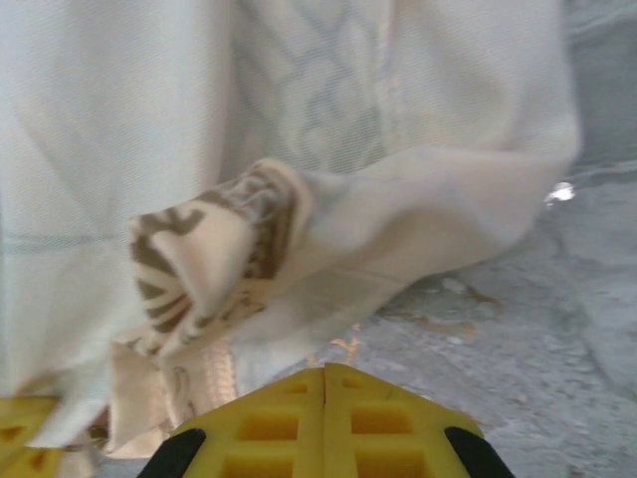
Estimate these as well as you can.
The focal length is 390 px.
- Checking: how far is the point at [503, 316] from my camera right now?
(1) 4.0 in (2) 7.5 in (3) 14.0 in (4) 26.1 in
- 1
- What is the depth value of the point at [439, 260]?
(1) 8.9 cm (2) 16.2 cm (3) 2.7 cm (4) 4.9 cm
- 1
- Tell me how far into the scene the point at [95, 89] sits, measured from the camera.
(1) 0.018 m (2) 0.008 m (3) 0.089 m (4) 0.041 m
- 3
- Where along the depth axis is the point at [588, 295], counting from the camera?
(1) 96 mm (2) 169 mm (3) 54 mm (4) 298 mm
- 1
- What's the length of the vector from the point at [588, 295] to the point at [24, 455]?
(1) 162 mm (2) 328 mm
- 1
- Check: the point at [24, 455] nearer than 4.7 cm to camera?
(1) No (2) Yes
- 1
